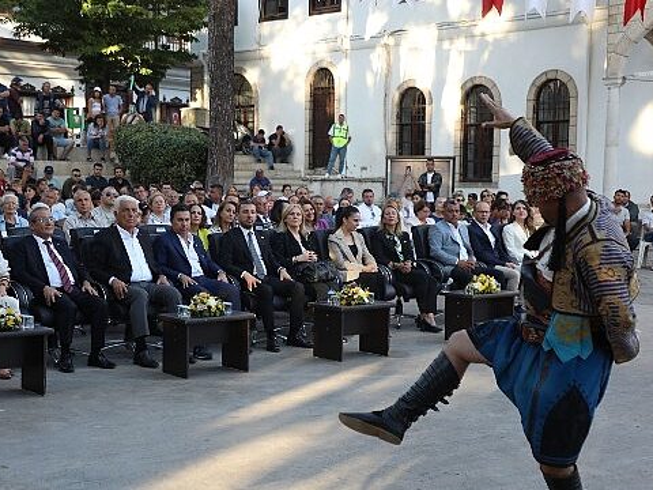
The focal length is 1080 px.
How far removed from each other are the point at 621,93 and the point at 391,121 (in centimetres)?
655

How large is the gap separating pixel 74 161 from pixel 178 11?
622 cm

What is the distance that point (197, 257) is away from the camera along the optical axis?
32.6 ft

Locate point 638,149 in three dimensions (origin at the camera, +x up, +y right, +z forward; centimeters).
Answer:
(200, 650, 2270)

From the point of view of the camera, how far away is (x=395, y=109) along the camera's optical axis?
27.5 meters

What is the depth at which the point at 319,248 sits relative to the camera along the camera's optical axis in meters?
10.9

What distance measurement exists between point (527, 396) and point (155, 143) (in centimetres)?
1916

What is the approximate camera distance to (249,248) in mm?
10369

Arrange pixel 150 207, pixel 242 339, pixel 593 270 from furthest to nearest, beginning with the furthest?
1. pixel 150 207
2. pixel 242 339
3. pixel 593 270

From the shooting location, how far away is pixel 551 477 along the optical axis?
168 inches

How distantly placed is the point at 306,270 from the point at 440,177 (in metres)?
12.8

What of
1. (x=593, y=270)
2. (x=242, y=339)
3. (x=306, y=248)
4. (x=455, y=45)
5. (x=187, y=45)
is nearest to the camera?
(x=593, y=270)

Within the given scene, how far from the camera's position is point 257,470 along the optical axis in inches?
222

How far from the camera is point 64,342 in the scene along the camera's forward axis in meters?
8.52

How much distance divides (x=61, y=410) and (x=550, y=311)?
3.95m

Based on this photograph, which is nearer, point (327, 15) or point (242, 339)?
point (242, 339)

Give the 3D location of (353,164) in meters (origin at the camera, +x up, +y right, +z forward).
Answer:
(2.15, 0.70, 28.68)

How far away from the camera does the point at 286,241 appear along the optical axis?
10493 mm

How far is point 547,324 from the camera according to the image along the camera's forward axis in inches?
166

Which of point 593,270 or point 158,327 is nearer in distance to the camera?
point 593,270

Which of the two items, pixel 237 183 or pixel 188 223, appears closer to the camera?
pixel 188 223

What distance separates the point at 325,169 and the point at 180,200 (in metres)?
15.1

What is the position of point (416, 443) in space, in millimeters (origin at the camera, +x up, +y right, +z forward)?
(-1143, 522, 6237)
